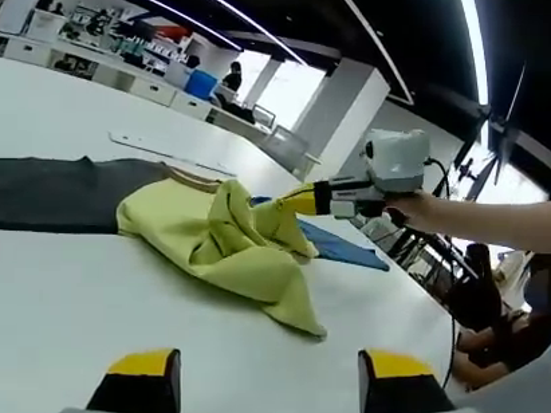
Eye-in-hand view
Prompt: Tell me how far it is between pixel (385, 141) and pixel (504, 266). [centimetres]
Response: 234.1

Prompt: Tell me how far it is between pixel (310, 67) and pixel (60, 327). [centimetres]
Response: 600.7

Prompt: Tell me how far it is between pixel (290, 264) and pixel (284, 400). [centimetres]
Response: 12.0

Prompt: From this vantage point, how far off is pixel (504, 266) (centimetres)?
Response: 173.4

